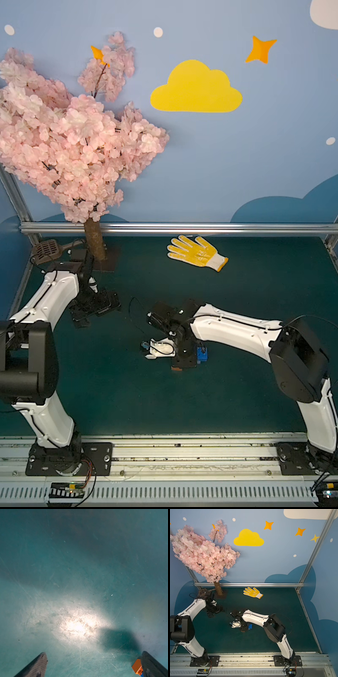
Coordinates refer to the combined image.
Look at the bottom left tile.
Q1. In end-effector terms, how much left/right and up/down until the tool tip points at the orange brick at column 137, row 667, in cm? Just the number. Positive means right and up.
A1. 12.5, -20.1

